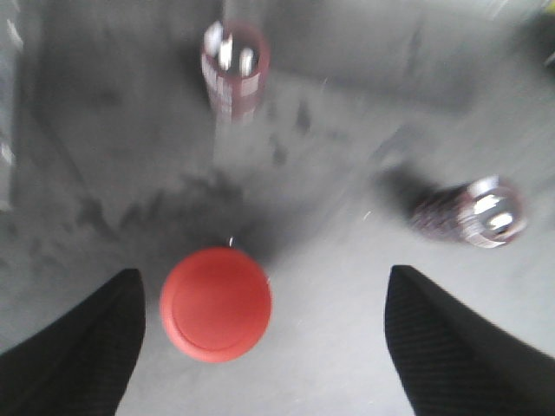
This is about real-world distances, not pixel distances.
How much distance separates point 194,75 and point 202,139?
0.037 m

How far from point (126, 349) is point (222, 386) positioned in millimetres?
139

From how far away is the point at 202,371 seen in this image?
0.744ft

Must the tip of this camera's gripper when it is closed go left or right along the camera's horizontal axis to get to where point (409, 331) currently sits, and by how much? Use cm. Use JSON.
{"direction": "right", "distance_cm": 3.4}

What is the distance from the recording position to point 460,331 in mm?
85

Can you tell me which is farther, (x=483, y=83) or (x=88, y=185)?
(x=483, y=83)

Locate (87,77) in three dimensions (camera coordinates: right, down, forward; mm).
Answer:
(-101, -63, 242)

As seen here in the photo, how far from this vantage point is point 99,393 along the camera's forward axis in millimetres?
89

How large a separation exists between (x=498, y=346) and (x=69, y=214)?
8.38 inches

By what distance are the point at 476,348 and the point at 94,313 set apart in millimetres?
75

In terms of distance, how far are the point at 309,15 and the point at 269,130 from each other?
0.244 ft

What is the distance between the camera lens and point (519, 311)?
0.794 ft

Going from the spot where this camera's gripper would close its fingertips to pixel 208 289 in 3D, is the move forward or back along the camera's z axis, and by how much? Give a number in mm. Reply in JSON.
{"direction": "forward", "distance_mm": 37}

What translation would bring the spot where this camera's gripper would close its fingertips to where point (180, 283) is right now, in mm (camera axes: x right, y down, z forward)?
(-32, 5, 38)

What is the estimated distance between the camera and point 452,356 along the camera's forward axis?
0.086 metres

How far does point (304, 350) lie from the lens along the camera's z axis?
0.759ft

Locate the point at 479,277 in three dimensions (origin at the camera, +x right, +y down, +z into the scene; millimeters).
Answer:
(118, 49, 243)

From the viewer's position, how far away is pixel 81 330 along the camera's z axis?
0.084 meters

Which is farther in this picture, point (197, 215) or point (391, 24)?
point (391, 24)

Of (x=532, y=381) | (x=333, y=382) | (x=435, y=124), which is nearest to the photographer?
(x=532, y=381)

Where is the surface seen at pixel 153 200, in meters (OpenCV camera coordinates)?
(-0.063, 0.006, 0.235)

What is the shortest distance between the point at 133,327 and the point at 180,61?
17.6 cm

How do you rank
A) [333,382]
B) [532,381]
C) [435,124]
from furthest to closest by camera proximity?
[435,124], [333,382], [532,381]

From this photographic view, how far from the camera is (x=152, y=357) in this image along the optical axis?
0.226 metres

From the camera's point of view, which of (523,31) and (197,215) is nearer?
(197,215)

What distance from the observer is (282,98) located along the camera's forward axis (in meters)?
0.248

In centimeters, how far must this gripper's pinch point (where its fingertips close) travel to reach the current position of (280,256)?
11.6
